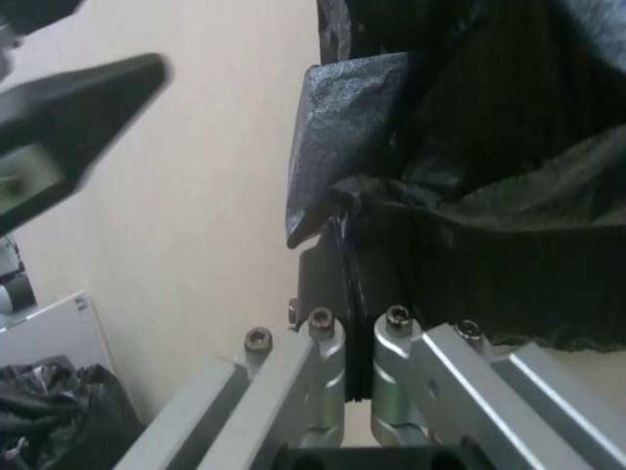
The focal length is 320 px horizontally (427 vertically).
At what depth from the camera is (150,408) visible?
98.4 cm

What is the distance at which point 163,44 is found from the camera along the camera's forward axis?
495 millimetres

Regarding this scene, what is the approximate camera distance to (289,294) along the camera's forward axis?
48.2 cm

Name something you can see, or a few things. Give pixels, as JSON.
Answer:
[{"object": "black film", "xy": [496, 196]}]

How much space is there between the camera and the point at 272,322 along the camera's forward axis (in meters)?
0.534

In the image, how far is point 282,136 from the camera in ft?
1.337
